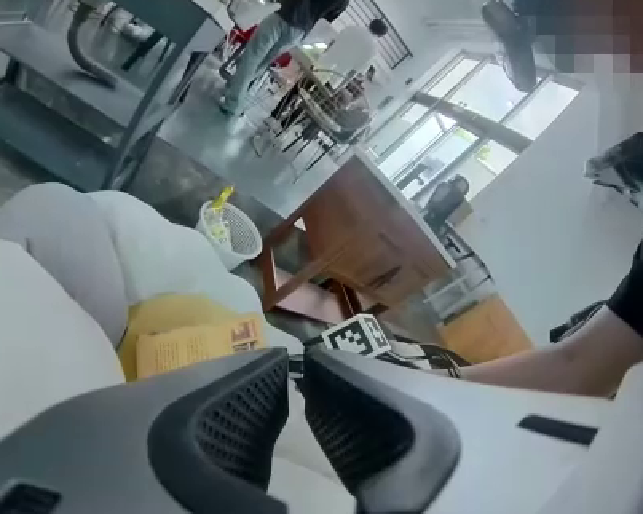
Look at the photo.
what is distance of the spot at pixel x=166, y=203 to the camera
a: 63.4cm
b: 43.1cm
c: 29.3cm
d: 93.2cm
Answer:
d
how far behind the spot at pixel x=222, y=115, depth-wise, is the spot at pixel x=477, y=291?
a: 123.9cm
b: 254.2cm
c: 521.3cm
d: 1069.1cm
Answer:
a
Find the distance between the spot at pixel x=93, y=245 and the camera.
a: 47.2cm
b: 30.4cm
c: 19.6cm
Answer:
b
